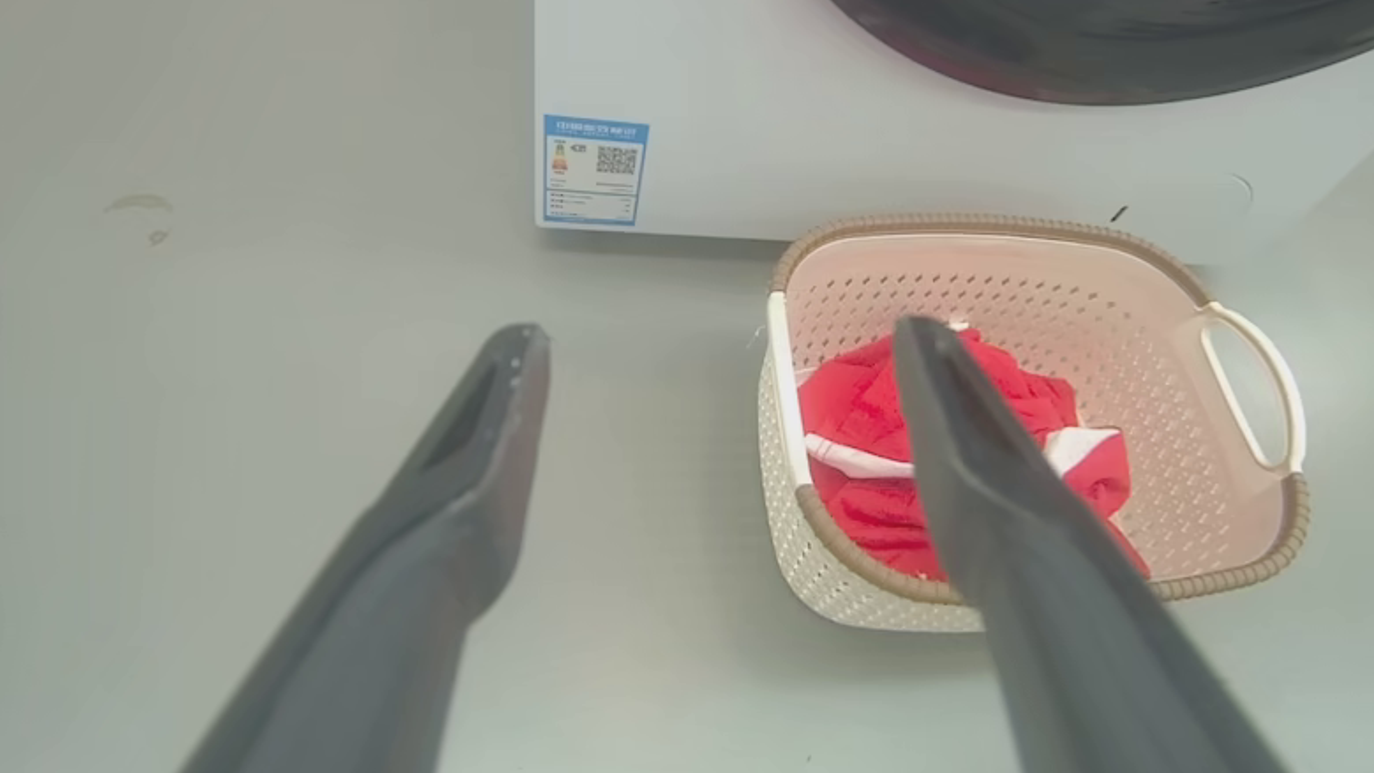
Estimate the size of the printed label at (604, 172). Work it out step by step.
Physical span ~ 6.5 cm
Edges: (543, 167), (640, 175)
Span in the image = sqrt((640 - 543)**2 + (175 - 167)**2) = 97 px
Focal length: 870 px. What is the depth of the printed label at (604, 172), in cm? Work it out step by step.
Depth = focal length * physical span / span in the image = 870 * 6.5 / 97 = 58.3 cm
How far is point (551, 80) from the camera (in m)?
0.51
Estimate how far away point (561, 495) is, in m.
0.55
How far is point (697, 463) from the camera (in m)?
0.58
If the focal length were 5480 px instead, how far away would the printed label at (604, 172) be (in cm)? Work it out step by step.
Depth = focal length * physical span / span in the image = 5480 * 6.5 / 97 = 367.2 cm
